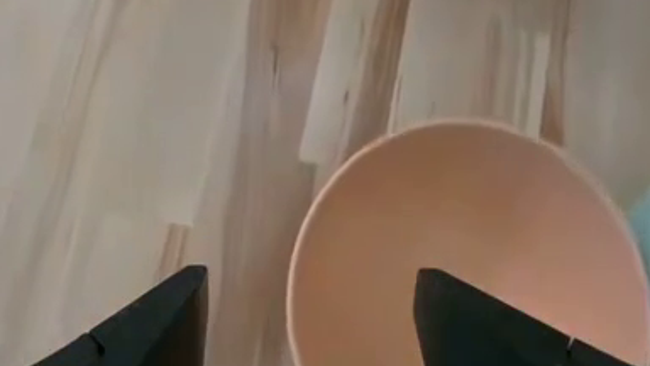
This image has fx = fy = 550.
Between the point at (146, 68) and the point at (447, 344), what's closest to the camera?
The point at (447, 344)
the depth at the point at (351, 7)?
315 millimeters
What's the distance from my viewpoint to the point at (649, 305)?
243 millimeters
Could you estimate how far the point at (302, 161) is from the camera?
290 millimeters
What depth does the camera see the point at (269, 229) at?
279 millimeters
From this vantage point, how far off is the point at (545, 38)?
341 millimeters
